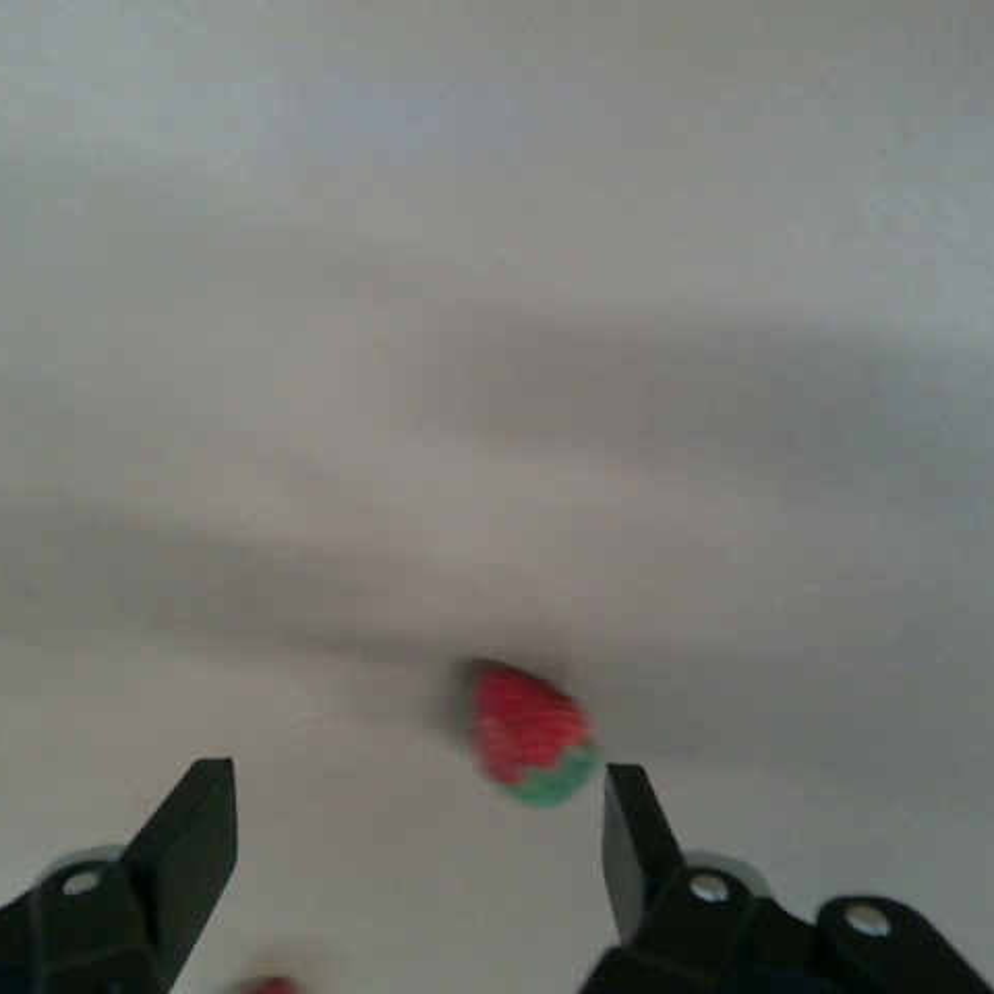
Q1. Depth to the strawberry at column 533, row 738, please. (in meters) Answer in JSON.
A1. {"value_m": 0.215}

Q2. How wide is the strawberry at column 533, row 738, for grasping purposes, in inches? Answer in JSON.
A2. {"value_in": 1.4}

